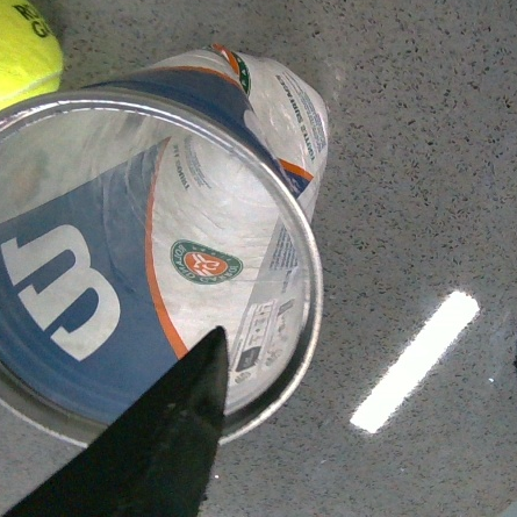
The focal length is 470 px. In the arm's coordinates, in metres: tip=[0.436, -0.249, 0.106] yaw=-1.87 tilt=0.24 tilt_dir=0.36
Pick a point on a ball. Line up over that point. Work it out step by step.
Ball: at (6, 52)
Where the gripper would land: (381, 178)
Error right in the picture ≈ -0.180 m
Error up in the picture ≈ 0.064 m
Picture right, in the arm's axes = (cos(yaw), sin(yaw)) = (cos(-1.87), sin(-1.87)) = (-0.295, -0.956)
Picture up, in the arm's axes = (-sin(yaw), cos(yaw)) = (0.956, -0.295)
Move = error right × picture right + error up × picture up = -0.180 × (-0.295, -0.956) + 0.064 × (0.956, -0.295) = (0.114, 0.153) m
Goal = tip + move = (0.436, -0.249) + (0.114, 0.153) = (0.550, -0.096) m
Distance to move = √(0.114² + 0.153²) = 0.191 m
Already lined up (within 0.02 m)? 0.191 ≥ 0.02, so no
